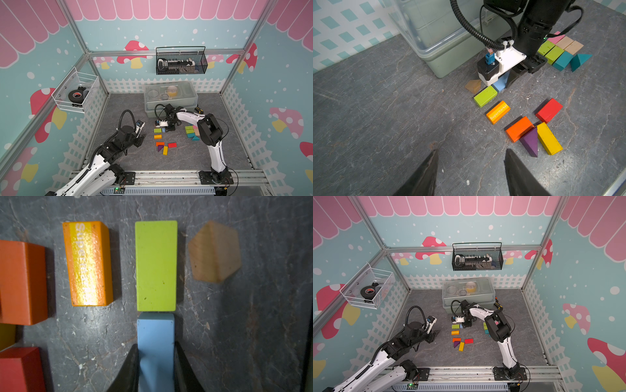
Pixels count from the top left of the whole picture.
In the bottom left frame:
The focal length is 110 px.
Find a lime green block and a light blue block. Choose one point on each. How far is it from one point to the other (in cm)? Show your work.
Lime green block: pixel (156, 265), depth ≈ 7.8 cm
Light blue block: pixel (155, 331), depth ≈ 8.2 cm
Gap in the image plane ≈ 4.5 cm
Depth gap = 8.2 − 7.8 = 0.4 cm
Straight-line distance = √(gap in the image plane² + depth gap²) = √(4.5² + 0.4²) = 4.5 cm
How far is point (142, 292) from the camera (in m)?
0.081
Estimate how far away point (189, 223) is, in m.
0.088
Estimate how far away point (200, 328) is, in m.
0.099
